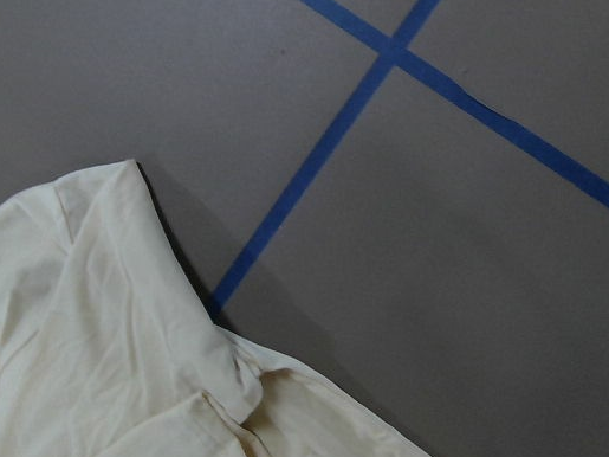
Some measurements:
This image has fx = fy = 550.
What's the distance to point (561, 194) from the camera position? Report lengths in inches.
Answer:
11.1 in.
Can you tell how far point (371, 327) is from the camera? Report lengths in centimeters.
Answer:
30.5 cm.
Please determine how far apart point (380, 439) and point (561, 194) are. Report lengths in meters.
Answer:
0.159 m.
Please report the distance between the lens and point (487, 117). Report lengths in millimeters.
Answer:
287 mm.
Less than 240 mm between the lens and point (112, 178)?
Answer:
No.
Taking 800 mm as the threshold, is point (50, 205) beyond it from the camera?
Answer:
No.
